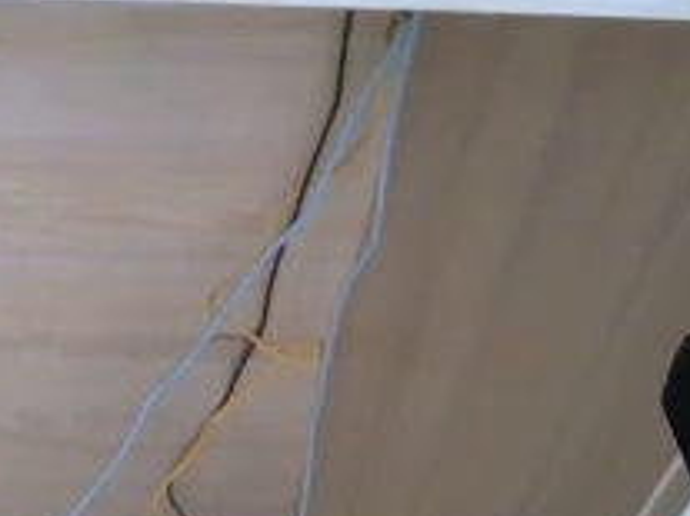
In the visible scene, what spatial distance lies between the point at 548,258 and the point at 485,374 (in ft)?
0.36

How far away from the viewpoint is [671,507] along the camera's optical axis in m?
0.51

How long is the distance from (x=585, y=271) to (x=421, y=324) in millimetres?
257

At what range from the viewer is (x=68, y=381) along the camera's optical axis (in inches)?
43.14

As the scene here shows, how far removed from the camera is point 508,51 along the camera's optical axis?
2.406ft

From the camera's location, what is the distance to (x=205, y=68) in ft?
2.95

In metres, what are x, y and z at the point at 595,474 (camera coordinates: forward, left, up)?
(0.589, -0.128, -0.112)

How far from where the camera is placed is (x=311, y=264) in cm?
103.9

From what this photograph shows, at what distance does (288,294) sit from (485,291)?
1.118ft

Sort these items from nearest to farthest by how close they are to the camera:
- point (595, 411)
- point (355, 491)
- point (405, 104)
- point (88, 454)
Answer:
point (595, 411), point (405, 104), point (355, 491), point (88, 454)

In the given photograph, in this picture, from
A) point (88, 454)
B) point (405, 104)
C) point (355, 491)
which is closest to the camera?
point (405, 104)

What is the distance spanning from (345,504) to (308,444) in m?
0.14

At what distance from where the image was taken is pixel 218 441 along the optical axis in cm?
118.1

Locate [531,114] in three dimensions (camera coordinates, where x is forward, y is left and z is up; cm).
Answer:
(69.3, -10.7, 8.1)

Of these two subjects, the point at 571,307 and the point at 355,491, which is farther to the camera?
the point at 355,491

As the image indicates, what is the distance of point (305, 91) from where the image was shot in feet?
3.04

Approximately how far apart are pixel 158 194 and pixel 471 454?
372mm

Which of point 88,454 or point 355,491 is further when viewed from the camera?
point 88,454

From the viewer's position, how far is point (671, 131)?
54.6cm

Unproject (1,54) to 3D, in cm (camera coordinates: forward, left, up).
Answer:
(86.1, 26.3, 15.6)

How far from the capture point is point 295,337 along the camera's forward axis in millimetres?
1097

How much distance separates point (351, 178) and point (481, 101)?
0.23 meters
